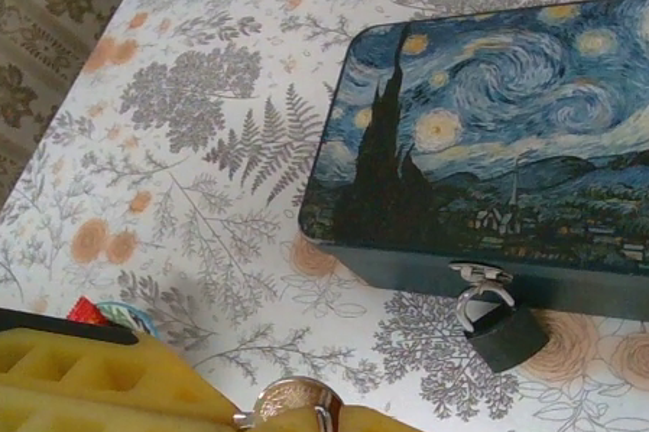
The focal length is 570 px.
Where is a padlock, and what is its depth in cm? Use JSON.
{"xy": [500, 330], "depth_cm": 25.9}
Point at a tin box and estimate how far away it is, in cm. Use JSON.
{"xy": [534, 126], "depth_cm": 24.1}
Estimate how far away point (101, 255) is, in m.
0.45
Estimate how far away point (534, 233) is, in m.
0.22
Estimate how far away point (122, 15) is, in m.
0.59
